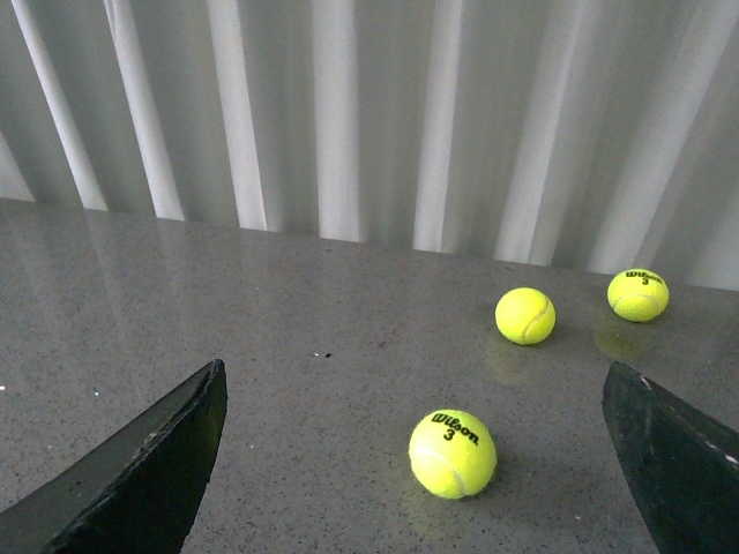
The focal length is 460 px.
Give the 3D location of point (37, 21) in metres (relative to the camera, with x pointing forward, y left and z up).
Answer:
(0.655, 0.474, 0.375)

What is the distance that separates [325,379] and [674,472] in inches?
16.54

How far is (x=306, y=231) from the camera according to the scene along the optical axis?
777 millimetres

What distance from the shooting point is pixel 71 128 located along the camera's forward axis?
740 mm

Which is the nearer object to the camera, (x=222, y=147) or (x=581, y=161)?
(x=581, y=161)

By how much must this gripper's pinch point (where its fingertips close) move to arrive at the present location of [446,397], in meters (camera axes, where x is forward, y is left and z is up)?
(0.363, -0.069, -0.094)

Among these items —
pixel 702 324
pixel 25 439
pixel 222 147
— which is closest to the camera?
pixel 25 439

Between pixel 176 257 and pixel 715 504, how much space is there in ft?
2.37

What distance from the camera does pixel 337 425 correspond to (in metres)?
0.43

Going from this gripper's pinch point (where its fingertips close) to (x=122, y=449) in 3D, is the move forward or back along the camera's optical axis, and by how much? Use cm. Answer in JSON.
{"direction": "back", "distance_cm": 3.1}

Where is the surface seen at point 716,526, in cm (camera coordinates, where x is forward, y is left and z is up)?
(7.2, -5.4, -3.8)

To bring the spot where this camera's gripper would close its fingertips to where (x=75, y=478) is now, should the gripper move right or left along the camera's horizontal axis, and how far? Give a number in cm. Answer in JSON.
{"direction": "left", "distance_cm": 5.1}

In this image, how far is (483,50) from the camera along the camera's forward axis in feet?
1.89

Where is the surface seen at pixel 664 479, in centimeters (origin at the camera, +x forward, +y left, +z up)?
(8.1, -5.3, -3.5)

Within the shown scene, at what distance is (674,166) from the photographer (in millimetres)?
603

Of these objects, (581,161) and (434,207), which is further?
(434,207)

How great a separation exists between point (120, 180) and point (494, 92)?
0.63 metres

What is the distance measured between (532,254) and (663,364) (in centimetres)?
24.9

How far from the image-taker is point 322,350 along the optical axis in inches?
20.57

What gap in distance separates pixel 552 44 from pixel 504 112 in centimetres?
9.6

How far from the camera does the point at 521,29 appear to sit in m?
0.56

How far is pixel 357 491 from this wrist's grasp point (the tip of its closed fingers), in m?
0.31

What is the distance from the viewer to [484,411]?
1.474 ft

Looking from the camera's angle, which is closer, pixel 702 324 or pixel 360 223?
pixel 702 324

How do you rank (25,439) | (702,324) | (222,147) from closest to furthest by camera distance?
(25,439) < (702,324) < (222,147)

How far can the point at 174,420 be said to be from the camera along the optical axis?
0.254ft

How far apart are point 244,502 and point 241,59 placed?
55.4 cm
